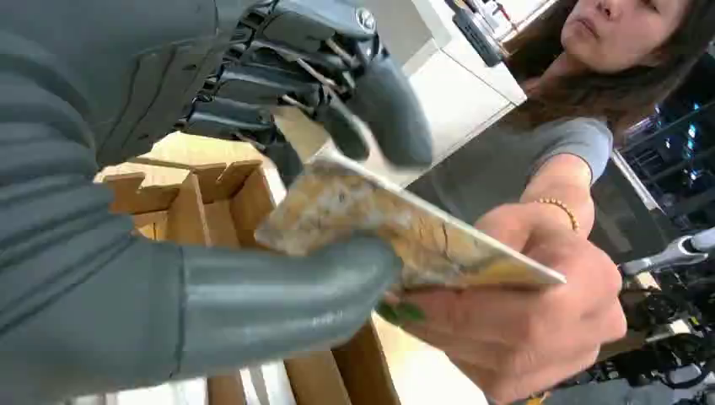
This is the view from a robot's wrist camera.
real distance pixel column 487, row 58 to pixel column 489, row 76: 37 millimeters
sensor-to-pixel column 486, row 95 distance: 461 millimeters
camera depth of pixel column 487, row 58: 391 millimeters
